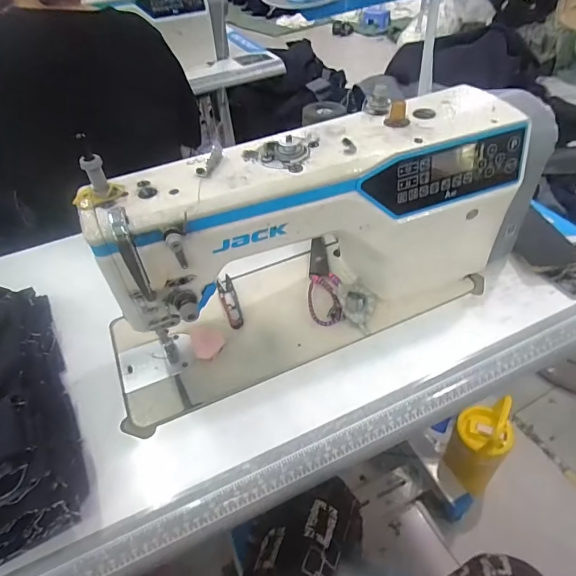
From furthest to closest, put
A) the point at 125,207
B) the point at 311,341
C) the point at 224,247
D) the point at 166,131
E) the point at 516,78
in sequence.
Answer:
the point at 516,78, the point at 166,131, the point at 311,341, the point at 224,247, the point at 125,207

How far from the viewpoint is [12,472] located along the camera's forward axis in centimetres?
34.0

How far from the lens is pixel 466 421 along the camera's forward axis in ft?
3.021

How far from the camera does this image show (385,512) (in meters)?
0.986

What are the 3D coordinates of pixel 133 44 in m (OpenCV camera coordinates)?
(-0.325, -0.512, 0.887)

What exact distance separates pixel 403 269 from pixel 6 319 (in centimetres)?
44.0

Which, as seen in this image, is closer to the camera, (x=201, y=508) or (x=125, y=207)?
(x=125, y=207)

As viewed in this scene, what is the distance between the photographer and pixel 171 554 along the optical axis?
391 mm

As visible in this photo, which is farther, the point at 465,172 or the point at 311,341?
the point at 311,341

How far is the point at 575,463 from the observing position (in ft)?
3.394

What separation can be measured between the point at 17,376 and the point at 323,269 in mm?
376

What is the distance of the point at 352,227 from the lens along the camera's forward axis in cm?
43.6

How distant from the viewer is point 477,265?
567 mm

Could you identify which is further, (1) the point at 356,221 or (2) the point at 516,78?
(2) the point at 516,78

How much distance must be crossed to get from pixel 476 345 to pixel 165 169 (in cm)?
39.8

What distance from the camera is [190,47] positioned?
1.243 metres

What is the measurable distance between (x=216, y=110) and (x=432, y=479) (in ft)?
4.390

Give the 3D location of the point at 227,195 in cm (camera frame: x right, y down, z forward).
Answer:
(-5.2, -8.0, 36.4)

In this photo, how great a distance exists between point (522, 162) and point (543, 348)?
0.714 ft

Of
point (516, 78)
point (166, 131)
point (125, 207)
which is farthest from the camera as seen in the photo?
point (516, 78)

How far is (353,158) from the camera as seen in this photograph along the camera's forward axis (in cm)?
39.8

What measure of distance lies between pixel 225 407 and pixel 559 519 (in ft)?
2.902

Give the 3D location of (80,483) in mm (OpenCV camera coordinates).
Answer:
(-191, 180, 389)
